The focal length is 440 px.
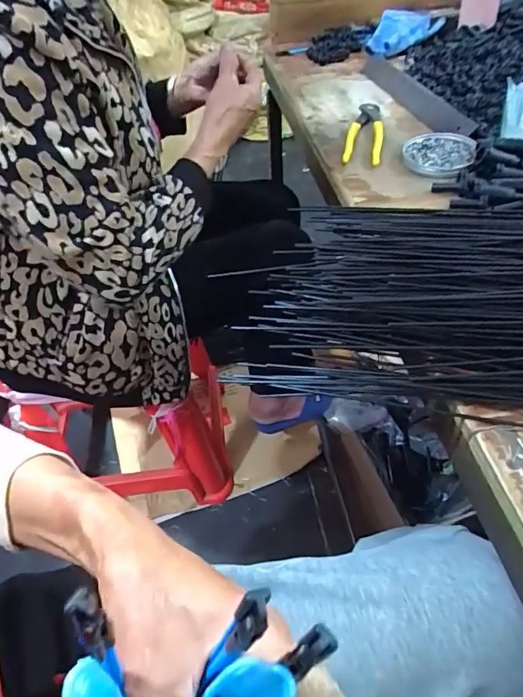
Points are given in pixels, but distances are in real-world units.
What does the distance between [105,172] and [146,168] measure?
0.103 m

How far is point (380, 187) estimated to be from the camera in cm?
52.3

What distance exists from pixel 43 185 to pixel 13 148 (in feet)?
0.124

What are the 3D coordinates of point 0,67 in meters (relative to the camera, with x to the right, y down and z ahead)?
(-0.217, -0.234, 0.362)

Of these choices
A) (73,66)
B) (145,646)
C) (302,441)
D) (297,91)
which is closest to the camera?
(145,646)

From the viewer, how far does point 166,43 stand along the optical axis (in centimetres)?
166.2

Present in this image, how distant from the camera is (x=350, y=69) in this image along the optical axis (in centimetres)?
76.7

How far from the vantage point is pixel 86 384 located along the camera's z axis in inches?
25.34

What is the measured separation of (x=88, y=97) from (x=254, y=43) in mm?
1811

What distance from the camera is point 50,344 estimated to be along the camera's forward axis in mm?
590

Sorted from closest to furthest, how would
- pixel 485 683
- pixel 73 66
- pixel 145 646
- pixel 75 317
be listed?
pixel 145 646
pixel 485 683
pixel 73 66
pixel 75 317

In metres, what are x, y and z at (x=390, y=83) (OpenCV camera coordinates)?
(0.209, -0.429, 0.705)

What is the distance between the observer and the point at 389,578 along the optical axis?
1.025 feet

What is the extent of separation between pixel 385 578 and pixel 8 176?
467 millimetres

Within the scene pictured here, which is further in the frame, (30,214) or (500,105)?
(500,105)

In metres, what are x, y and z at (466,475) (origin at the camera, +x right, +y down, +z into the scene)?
(0.384, 0.238, 0.814)

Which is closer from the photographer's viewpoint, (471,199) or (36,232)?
(36,232)

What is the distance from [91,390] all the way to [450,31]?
0.883 metres

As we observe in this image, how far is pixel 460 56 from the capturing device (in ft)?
2.265

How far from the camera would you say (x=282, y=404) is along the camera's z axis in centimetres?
91.6

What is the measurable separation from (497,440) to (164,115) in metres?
0.720

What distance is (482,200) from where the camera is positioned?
0.469 metres

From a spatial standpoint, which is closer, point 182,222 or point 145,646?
point 145,646
